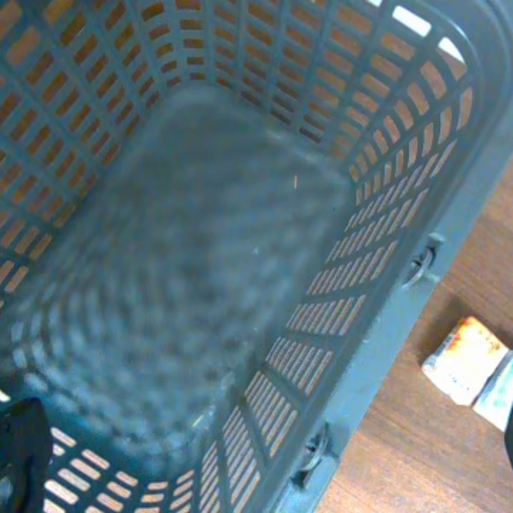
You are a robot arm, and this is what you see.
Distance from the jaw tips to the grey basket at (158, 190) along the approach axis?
38.2cm.
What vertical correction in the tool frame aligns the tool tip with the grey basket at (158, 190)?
7.4cm down.
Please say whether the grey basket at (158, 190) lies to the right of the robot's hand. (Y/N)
N.
